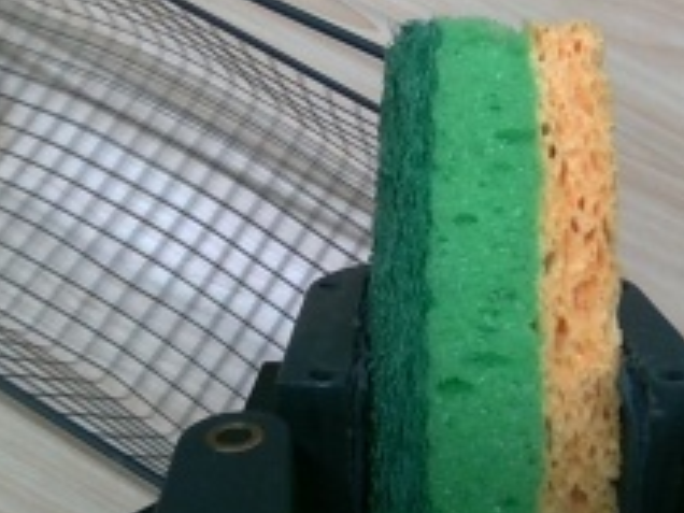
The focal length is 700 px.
Question: Now determine: pixel (237, 337) or pixel (317, 421), which is farther from the camera?
Answer: pixel (237, 337)

Question: Give the pixel coordinates of a sponge. It may not be in the frame, in which case answer 'skip'.
Answer: (495, 311)

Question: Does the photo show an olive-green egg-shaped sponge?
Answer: Nope.

Question: Where along the depth axis is pixel (240, 214), counting from the camera (mm)? Digits only.
Answer: 321

